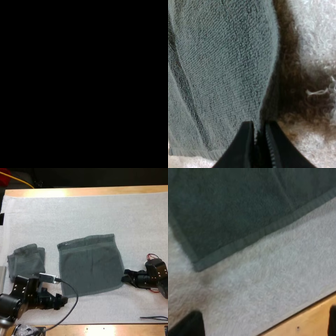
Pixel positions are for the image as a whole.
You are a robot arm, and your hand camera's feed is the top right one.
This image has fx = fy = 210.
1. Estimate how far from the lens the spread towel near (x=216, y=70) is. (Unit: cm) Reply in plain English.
Looking through the camera, the spread towel near (x=216, y=70) is about 16 cm away.
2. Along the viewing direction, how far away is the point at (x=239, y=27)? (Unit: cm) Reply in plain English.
The estimated depth of the point at (x=239, y=27) from the camera is 13 cm.
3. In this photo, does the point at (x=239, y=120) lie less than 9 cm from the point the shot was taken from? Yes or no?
No.
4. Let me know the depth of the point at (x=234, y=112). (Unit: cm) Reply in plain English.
The point at (x=234, y=112) has a depth from the camera of 16 cm.
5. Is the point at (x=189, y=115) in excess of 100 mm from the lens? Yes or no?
Yes.
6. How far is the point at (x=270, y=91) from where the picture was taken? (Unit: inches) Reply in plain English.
The depth of the point at (x=270, y=91) is 5 in.
